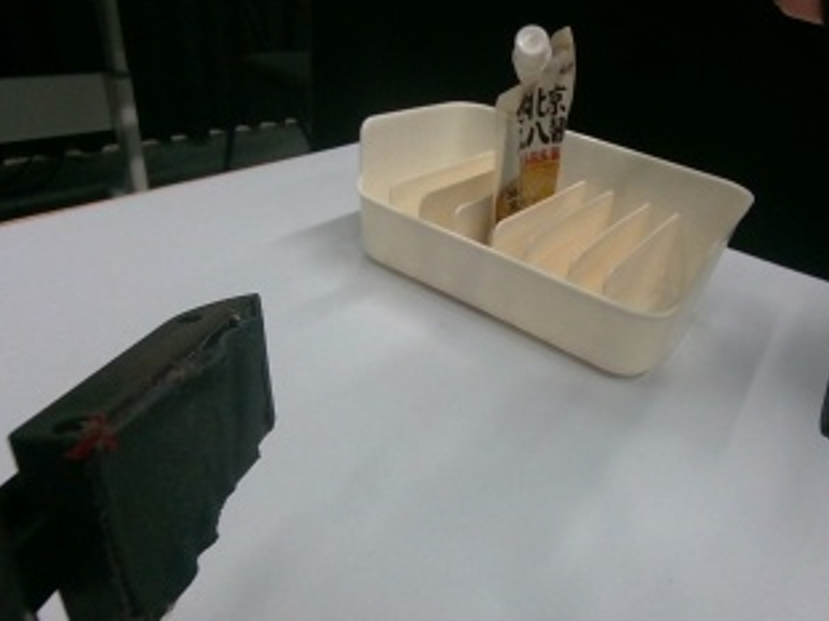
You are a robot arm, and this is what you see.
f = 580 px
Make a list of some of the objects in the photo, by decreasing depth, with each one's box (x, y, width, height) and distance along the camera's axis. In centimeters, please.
cream plastic organizer tray: [357, 104, 395, 272], 36.3 cm
food pouch with cap: [493, 27, 83, 197], 35.4 cm

